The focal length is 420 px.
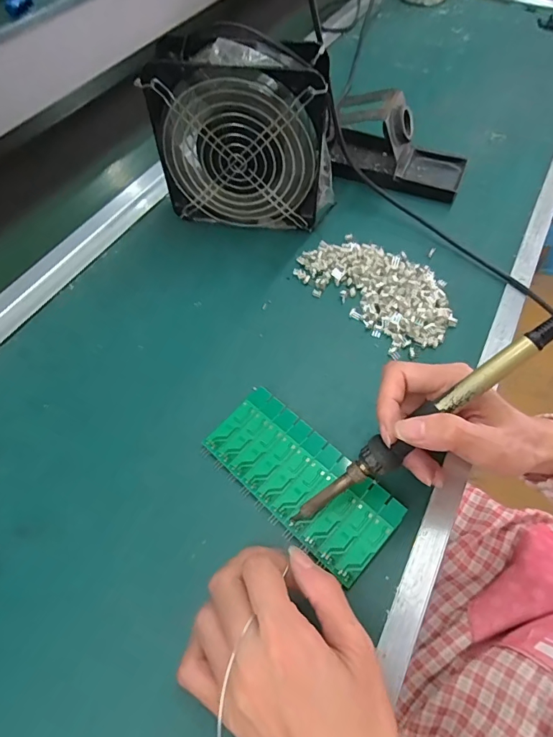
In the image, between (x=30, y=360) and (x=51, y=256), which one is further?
(x=51, y=256)

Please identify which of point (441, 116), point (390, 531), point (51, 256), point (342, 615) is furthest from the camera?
point (441, 116)

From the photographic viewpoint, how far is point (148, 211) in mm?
441

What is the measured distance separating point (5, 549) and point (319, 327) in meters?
0.29

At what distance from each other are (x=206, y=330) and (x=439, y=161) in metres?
0.35

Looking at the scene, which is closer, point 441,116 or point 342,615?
point 342,615

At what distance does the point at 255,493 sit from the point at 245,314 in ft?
0.55

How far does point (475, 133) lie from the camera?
53.9 centimetres

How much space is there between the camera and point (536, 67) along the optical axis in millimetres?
617

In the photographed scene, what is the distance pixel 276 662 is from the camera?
19.2 centimetres

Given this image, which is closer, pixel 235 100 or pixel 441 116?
pixel 235 100

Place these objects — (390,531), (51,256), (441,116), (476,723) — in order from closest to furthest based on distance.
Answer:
(390,531) < (476,723) < (51,256) < (441,116)

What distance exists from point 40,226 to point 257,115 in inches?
15.32

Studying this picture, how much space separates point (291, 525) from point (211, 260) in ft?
0.86

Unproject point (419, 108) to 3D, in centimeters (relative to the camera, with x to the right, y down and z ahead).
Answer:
(19.3, -35.3, 56.9)

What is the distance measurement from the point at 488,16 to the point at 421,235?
0.61 metres

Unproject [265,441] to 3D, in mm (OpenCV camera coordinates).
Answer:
(-8, 54, 309)

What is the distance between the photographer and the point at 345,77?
64.0 cm

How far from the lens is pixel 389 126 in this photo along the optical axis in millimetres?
442

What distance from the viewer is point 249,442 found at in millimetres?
310

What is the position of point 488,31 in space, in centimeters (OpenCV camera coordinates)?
(35.1, -55.9, 69.7)

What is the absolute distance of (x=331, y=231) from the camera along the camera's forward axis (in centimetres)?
47.4

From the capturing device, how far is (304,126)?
352mm
